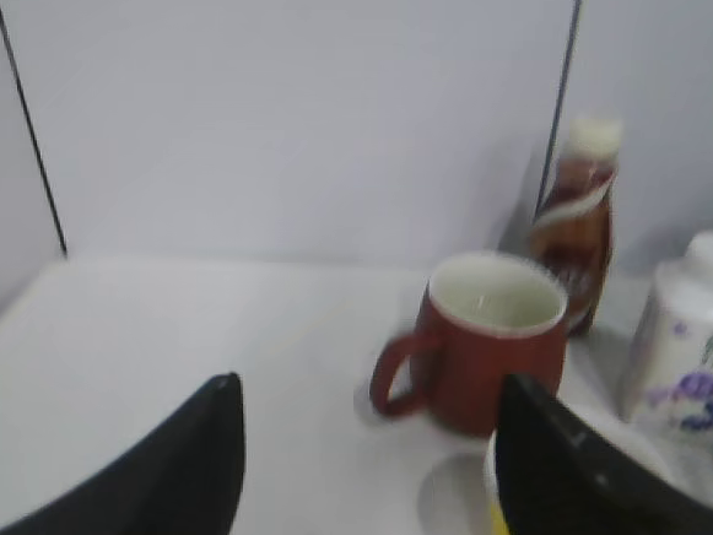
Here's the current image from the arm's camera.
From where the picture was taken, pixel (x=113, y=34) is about 544 mm away.
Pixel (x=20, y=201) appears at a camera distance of 579 mm.
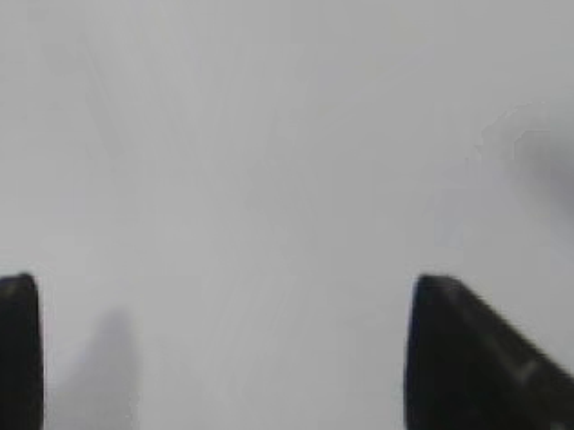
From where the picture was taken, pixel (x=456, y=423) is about 103 mm away.
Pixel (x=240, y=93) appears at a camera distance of 311 mm.
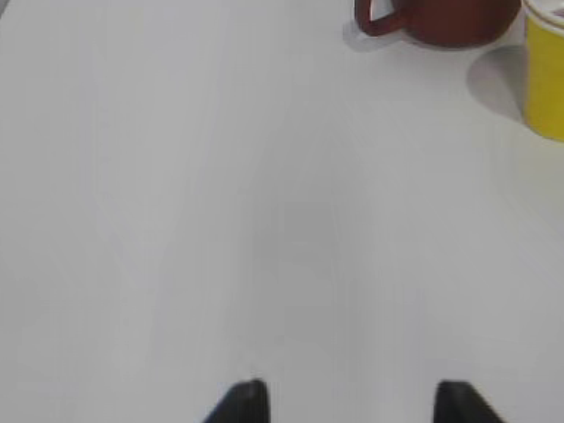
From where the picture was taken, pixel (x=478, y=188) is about 384 mm away.
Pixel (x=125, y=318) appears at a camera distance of 352 mm.
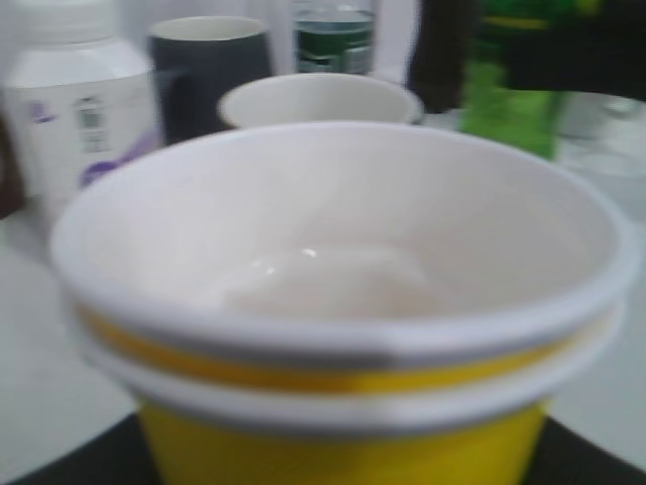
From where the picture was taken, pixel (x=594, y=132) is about 362 mm away.
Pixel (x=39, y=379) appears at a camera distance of 186 mm.
